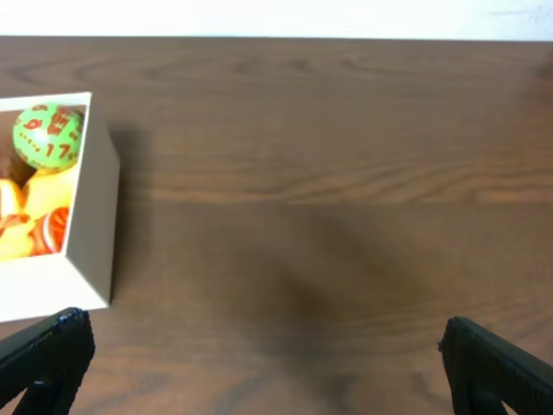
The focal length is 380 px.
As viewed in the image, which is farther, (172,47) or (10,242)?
(172,47)

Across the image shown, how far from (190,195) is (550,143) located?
1.559 feet

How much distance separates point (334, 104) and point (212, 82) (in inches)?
7.08

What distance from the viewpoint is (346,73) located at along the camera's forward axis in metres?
0.574

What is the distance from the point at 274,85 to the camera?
546 millimetres

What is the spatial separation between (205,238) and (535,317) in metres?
0.328

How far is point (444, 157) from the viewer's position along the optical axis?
47.8 centimetres

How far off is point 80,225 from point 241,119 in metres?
0.269

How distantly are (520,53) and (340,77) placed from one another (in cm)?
32.6

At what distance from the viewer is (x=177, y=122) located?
0.489 meters

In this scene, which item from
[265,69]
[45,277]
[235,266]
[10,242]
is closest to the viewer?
[45,277]

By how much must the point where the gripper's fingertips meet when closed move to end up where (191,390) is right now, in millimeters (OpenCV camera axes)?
(-66, 115, 209)

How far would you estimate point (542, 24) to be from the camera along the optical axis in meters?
0.641

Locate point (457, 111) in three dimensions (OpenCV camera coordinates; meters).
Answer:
(0.256, -0.136, 0.535)

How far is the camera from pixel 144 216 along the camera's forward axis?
1.312 feet

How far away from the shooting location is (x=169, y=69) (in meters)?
0.555

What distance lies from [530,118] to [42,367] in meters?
0.634

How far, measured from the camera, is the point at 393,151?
1.572ft

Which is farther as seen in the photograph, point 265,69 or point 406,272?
point 265,69

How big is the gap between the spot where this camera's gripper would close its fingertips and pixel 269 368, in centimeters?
24.5

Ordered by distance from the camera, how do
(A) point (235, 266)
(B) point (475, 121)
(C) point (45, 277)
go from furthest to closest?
(B) point (475, 121)
(A) point (235, 266)
(C) point (45, 277)

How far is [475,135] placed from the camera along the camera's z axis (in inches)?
19.96

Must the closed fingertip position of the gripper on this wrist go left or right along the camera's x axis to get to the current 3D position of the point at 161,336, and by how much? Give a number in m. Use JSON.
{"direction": "left", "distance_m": 0.098}

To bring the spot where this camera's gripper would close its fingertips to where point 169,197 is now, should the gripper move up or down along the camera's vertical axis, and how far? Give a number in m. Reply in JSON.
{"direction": "up", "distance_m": 0.046}

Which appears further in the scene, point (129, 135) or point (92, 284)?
point (129, 135)

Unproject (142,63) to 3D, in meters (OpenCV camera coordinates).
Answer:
(-0.204, -0.218, 0.558)

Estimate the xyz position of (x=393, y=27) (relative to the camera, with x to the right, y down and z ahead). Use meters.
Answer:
(0.195, -0.301, 0.626)
